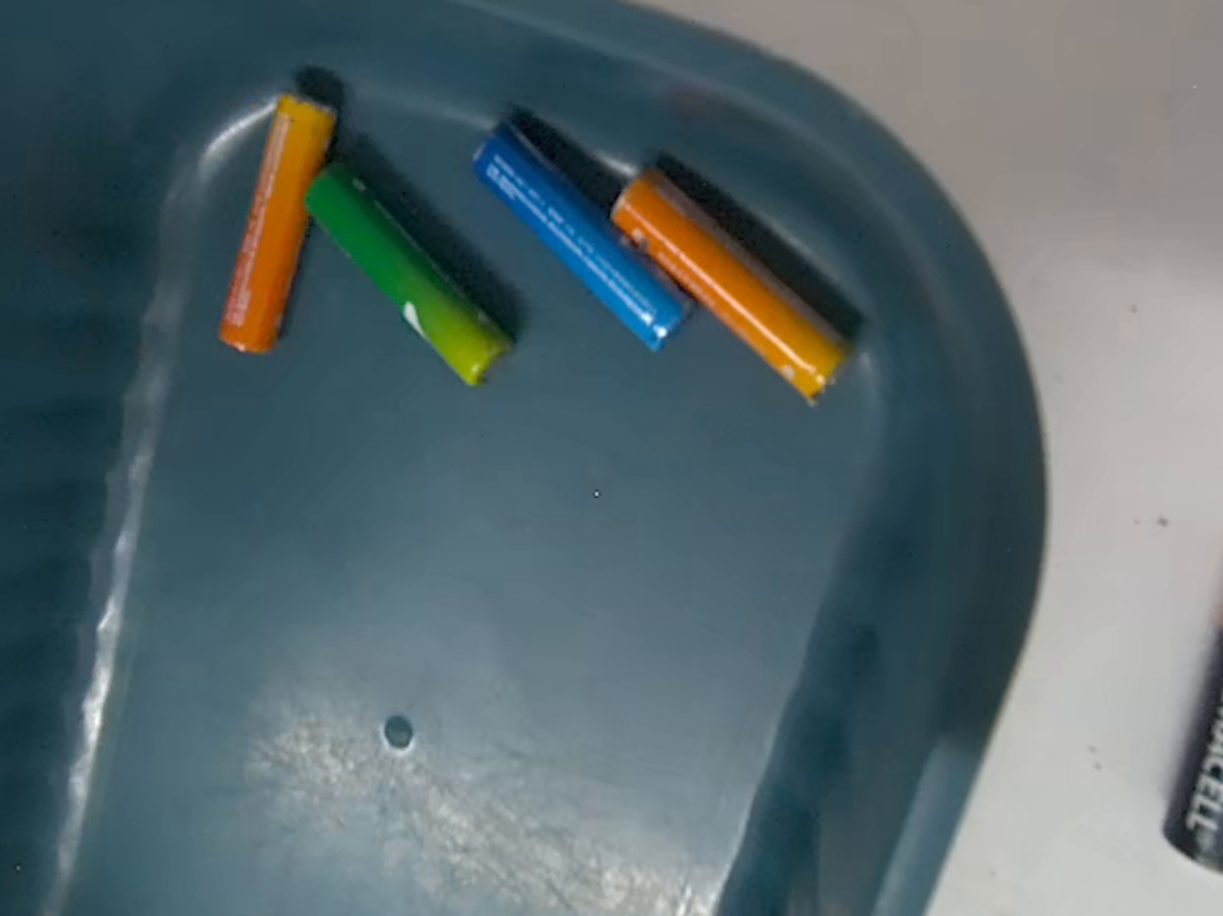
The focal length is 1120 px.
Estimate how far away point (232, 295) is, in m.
0.20
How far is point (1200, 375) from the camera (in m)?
0.17
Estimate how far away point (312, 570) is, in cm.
21.0
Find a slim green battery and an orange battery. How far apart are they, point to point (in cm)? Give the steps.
Slim green battery: pixel (349, 214), depth: about 19.2 cm
Orange battery: pixel (658, 214), depth: about 17.5 cm
Difference in the image plane: about 5.1 cm
Depth difference = 19.2 - 17.5 = 1.7 cm
Straight-line distance = sqrt(difference in the image plane^2 + depth difference^2) = sqrt(5.1^2 + 1.7^2) = 5.4 cm
